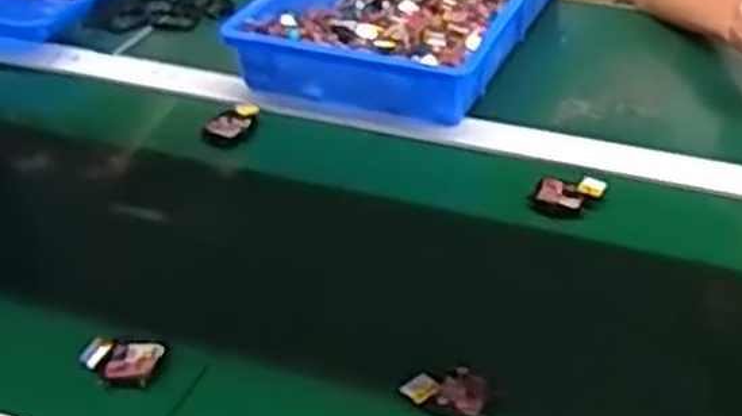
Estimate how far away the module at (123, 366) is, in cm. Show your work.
Endpoints: (78, 359), (162, 366)
True span ≈ 5.7 cm
Span in the image = √((162 − 78)² + (366 − 359)²) = 84 px
Focal length ≈ 1040 px
Depth = focal length × true span / span in the image = 1040 × 5.7 / 84 = 70.6 cm
